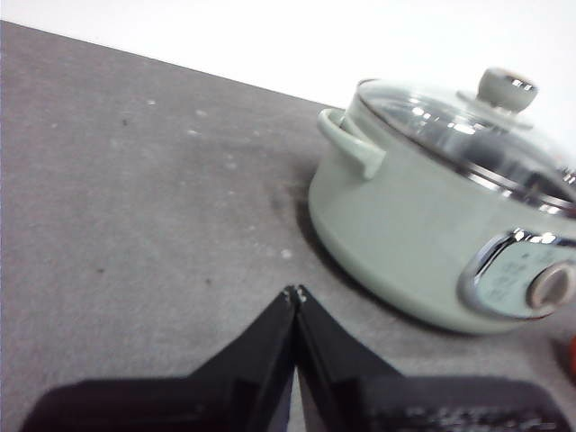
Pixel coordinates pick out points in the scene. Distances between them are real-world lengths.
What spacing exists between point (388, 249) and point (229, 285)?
0.124 m

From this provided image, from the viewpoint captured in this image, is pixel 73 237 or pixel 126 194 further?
pixel 126 194

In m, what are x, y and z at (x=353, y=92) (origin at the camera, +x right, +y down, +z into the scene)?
(0.124, -0.262, 0.862)

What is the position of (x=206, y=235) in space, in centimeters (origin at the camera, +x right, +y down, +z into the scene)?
(-7.5, 1.6, 35.0)

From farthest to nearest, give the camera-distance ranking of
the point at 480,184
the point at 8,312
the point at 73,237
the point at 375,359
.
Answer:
1. the point at 73,237
2. the point at 480,184
3. the point at 8,312
4. the point at 375,359

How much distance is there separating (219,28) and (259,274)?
546mm

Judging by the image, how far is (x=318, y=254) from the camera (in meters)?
0.383

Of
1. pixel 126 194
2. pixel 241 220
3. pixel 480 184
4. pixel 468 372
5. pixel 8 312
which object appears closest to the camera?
pixel 8 312

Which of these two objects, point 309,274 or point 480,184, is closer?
point 480,184

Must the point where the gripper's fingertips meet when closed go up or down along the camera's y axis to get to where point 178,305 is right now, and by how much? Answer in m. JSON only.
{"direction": "down", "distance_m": 0.034}

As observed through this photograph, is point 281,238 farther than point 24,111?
No

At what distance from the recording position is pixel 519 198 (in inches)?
10.56

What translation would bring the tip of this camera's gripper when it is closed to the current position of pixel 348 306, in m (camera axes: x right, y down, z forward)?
(0.045, 0.047, 0.203)

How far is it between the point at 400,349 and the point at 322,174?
0.165m

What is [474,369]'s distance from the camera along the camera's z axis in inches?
12.76

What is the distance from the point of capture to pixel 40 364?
0.215 meters

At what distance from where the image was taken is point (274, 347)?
0.091 meters

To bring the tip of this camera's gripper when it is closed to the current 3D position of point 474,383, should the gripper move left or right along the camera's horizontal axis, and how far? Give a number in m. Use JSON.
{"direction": "right", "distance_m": 0.025}

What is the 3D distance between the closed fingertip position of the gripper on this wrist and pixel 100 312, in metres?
0.172

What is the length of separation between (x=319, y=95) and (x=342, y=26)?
0.137m

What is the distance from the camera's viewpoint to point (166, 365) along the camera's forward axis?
23.8 centimetres

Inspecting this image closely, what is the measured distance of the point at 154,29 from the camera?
0.690 m

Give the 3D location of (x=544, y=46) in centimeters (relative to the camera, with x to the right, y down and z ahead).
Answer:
(54.3, -37.0, 88.8)

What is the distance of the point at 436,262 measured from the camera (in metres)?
0.297

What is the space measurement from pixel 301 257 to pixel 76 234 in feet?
0.596

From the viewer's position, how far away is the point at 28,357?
0.708 ft

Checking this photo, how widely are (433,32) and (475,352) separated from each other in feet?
2.246
